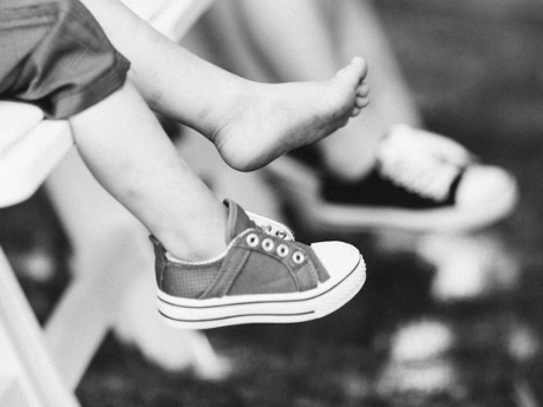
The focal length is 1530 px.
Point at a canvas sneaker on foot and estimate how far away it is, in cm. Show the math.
Position in the image: (403, 189)
Edges: (280, 184), (516, 189)
Span in pixels = sqrt((516 - 280)^2 + (189 - 184)^2) = 236 px
Actual span: about 22.8 cm
Depth = focal length * actual span / span in pixels = 1530 * 22.8 / 236 = 147.8 cm
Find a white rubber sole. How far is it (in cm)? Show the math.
Position in the image: (390, 216)
Edges: (283, 195), (503, 218)
Span in pixels = sqrt((503 - 283)^2 + (218 - 195)^2) = 221 px
Actual span: about 21.6 cm
Depth = focal length * actual span / span in pixels = 1530 * 21.6 / 221 = 149.5 cm
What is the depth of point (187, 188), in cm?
87.1
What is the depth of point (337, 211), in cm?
150.6
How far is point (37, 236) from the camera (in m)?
1.655
